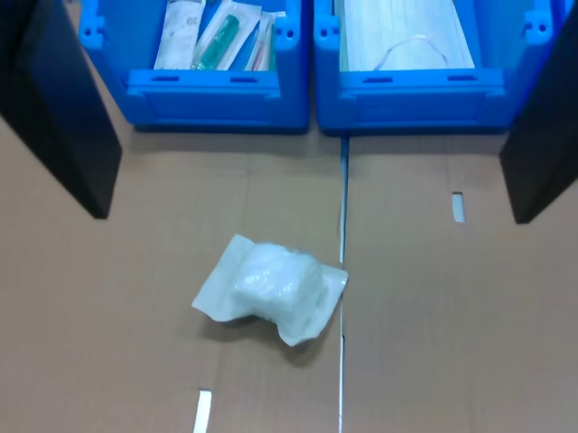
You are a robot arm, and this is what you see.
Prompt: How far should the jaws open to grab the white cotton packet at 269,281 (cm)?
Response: 4.6 cm

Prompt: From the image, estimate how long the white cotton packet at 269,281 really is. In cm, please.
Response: 8.2 cm

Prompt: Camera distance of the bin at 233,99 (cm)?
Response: 42.3 cm

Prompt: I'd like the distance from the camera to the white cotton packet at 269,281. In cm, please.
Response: 34.0 cm

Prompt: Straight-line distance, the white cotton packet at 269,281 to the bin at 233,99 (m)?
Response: 0.156 m

